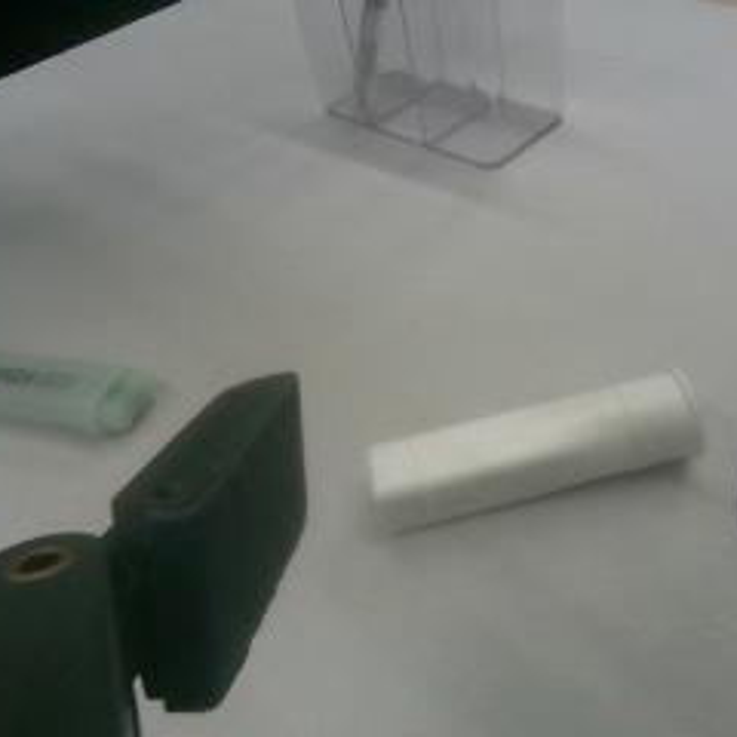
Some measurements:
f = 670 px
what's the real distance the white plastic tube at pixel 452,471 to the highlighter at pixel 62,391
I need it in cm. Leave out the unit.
14.3
